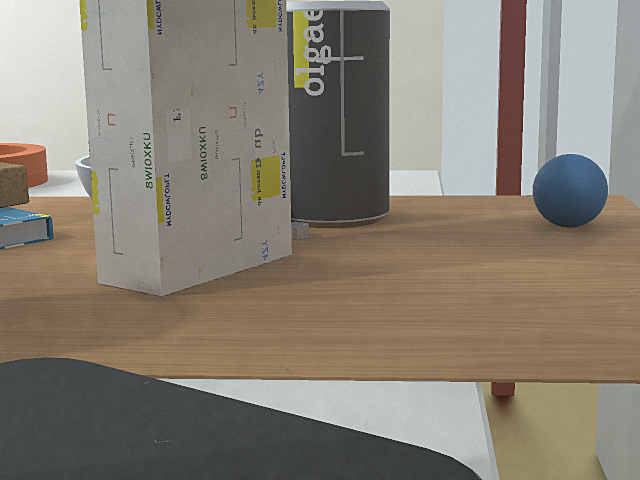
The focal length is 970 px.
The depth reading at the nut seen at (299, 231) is 0.507 metres.
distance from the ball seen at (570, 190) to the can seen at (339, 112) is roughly 0.128 metres
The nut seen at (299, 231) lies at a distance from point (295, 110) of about 0.068 metres.
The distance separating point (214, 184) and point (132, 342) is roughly 0.099 metres.
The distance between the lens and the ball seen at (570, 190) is 0.507 metres.
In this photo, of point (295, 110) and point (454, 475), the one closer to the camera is point (454, 475).
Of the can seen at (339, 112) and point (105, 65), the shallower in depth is point (105, 65).
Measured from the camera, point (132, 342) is 0.346 metres away.
